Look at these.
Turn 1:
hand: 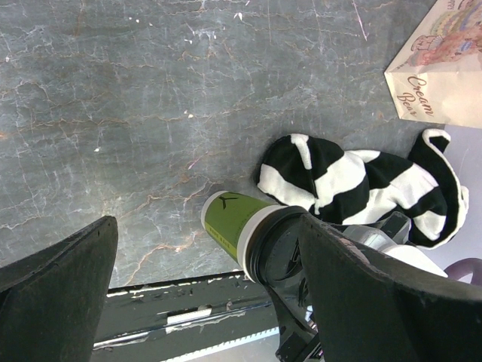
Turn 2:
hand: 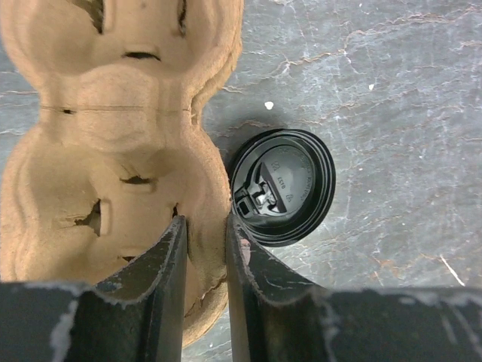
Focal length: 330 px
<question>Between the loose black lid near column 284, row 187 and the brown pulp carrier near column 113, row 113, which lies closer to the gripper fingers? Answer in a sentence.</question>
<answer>The closer one is the brown pulp carrier.</answer>
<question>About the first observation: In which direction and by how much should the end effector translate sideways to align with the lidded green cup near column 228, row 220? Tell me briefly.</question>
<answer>Looks like 0.023 m to the right.</answer>
